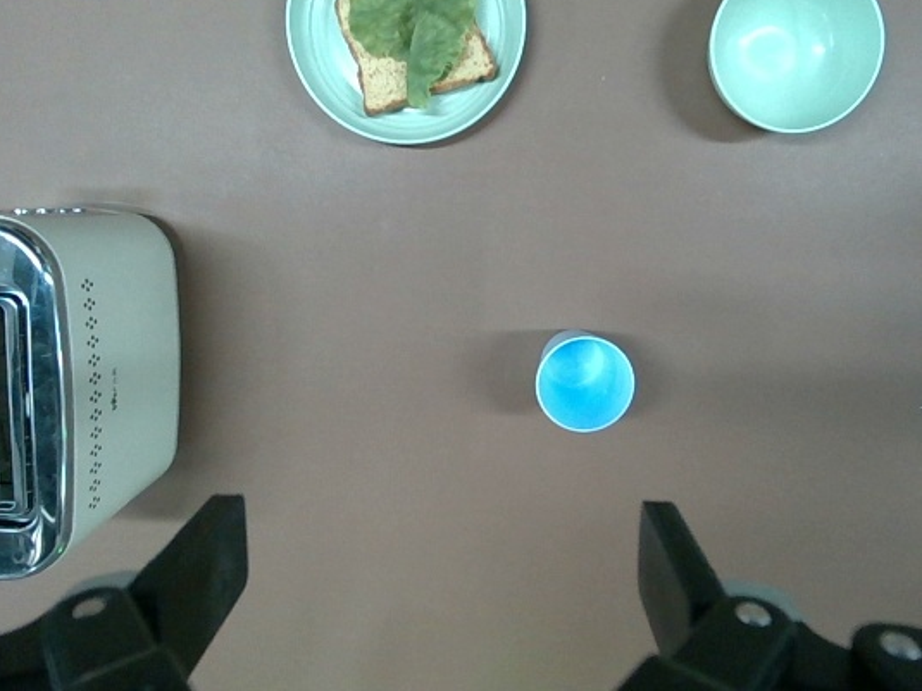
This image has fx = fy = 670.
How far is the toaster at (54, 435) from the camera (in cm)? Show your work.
Actual span ≈ 24.7 cm
Endpoints: (54, 209), (54, 560)
Span in the image = 560 - 209 = 351 px
Depth = focal length · actual span / span in the image = 670 · 24.7 / 351 = 47.1 cm
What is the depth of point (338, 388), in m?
0.616
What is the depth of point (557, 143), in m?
0.582
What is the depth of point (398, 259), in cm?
59.9
